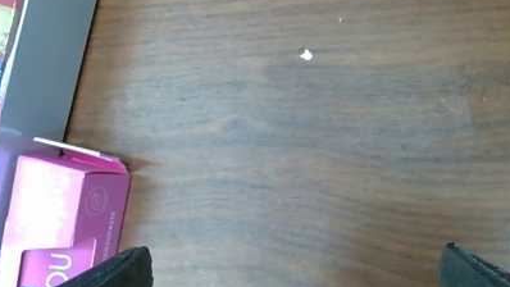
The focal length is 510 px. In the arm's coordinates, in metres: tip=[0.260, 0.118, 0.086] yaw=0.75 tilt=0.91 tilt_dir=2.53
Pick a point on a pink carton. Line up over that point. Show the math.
Pink carton: at (71, 191)
Spot straight below the gripper: (339, 237)
Offset right in the picture ≈ -0.111 m
Offset up in the picture ≈ 0.020 m
Picture right, in the arm's axes = (cos(yaw), sin(yaw)) = (cos(0.75), sin(0.75)) = (0.732, 0.682)
Picture up, in the arm's axes = (-sin(yaw), cos(yaw)) = (-0.682, 0.732)
Move = offset right * picture right + offset up * picture up = -0.111 * (0.732, 0.682) + 0.020 * (-0.682, 0.732) = (-0.095, -0.061) m
Goal = tip + move = (0.260, 0.118) + (-0.095, -0.061) = (0.165, 0.057) m
Length of the move = sqrt((-0.095)^2 + (-0.061)^2) = 0.113 m
Lined up already (within 0.02 m)? 0.113 >= 0.02, so no
